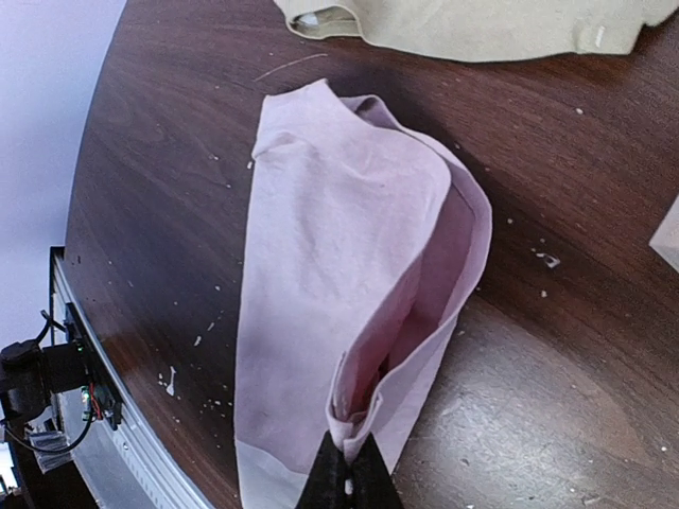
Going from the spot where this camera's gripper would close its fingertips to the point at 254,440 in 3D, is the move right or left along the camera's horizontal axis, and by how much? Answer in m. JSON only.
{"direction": "left", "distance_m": 0.060}

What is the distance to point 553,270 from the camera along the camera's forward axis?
0.121 meters

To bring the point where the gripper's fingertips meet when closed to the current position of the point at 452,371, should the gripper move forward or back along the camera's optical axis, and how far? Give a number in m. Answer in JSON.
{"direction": "forward", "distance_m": 0.052}

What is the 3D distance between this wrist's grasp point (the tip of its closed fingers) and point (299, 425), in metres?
0.108

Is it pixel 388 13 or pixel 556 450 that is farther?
pixel 388 13

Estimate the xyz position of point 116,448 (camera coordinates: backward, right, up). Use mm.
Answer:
(-375, -313, -269)

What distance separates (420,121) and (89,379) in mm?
479

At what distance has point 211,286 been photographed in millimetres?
227

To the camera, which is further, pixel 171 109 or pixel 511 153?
pixel 171 109

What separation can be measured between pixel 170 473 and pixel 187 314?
19.9 centimetres

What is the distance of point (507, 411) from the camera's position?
0.429ft

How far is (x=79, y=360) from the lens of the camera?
36.3cm

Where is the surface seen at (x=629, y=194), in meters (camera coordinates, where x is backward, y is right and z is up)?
(-0.103, 0.105, 0.021)

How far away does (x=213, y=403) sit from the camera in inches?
9.29

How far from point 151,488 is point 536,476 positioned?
421 mm

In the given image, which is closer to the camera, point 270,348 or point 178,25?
point 270,348

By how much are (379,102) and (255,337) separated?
0.144 m

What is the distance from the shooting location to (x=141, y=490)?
1.136 feet

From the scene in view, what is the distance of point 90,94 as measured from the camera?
374 millimetres

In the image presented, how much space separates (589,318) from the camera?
11.4 centimetres

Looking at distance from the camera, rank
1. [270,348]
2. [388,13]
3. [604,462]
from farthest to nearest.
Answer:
[270,348] > [388,13] > [604,462]

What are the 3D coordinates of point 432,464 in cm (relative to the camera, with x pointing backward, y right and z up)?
(-14.9, 4.2, -10.2)

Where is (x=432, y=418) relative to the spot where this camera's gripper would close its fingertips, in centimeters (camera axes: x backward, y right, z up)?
(-5.7, 3.8, -2.1)

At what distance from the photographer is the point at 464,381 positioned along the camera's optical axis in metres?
0.142

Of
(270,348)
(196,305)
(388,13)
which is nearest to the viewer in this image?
(388,13)

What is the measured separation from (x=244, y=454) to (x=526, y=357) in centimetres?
19.0

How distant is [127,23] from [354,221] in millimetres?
408
